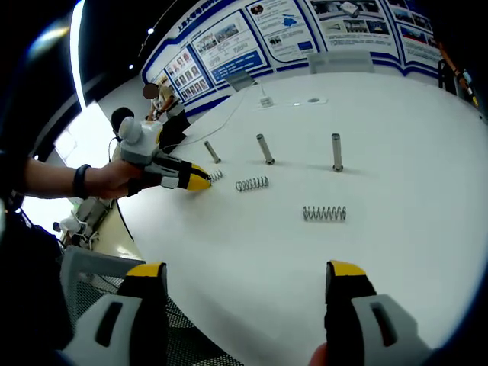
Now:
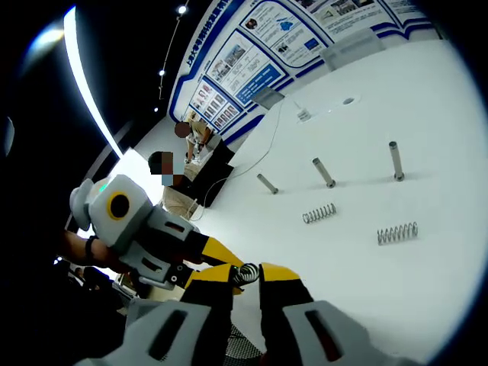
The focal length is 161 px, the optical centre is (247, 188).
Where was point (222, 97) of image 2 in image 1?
[198, 69]
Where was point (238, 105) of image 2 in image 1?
[210, 81]
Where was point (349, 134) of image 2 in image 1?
[302, 126]
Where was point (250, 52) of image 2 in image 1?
[242, 35]
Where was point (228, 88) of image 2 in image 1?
[207, 62]
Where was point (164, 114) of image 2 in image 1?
[137, 73]
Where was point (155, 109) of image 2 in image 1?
[131, 66]
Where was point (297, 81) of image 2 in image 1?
[276, 73]
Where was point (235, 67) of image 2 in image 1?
[222, 44]
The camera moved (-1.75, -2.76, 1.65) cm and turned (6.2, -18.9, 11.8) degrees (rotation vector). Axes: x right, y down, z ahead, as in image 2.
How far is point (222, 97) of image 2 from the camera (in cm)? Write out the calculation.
Match in image 1: (198, 69)
Lens distortion: too large to triangulate
Depth by eye: about 272.4 cm
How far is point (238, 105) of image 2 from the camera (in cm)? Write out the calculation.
Match in image 1: (210, 81)
Lens distortion: too large to triangulate
Depth by eye: about 275.5 cm
